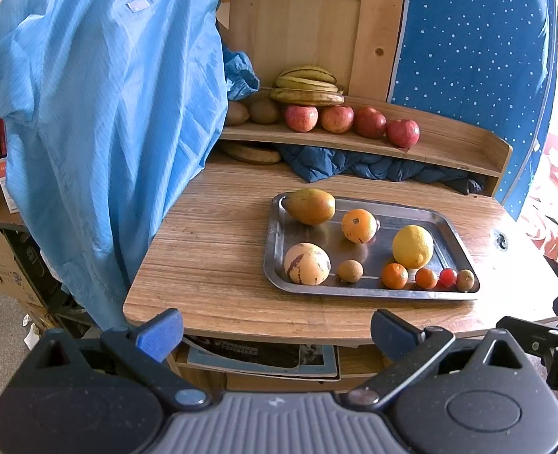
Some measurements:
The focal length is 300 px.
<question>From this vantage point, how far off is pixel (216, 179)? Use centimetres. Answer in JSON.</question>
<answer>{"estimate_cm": 49.7}</answer>
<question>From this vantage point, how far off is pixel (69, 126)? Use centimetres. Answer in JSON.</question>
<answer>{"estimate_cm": 28.1}</answer>
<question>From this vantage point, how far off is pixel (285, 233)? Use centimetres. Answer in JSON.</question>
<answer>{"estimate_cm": 39.4}</answer>
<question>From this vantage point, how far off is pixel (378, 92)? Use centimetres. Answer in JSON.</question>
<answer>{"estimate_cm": 55.7}</answer>
